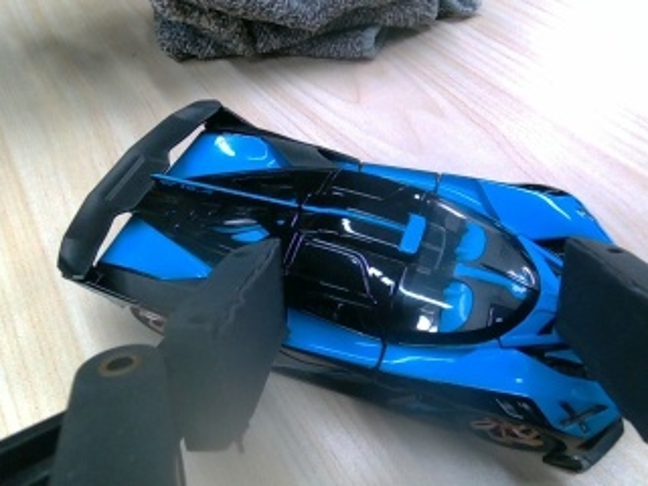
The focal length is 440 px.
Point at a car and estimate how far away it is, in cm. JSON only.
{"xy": [422, 252], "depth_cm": 10.5}
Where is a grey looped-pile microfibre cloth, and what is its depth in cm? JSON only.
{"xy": [207, 29], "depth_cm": 19.8}
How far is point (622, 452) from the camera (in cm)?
10.6
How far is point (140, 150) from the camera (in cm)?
12.9
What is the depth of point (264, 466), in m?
0.11
